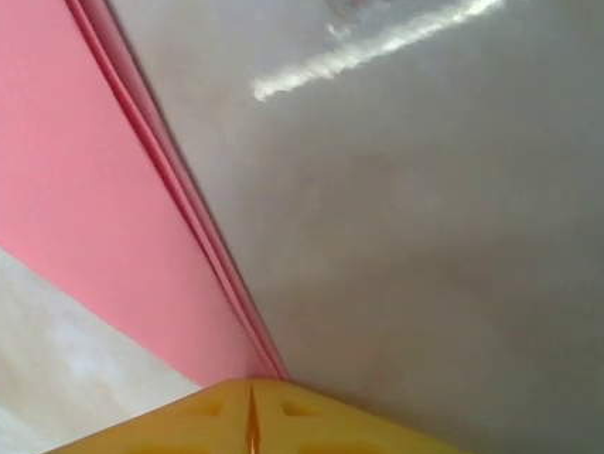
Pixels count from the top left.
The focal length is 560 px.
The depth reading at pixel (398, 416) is 3 inches.
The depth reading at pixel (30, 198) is 4 inches.
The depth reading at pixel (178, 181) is 3 inches.
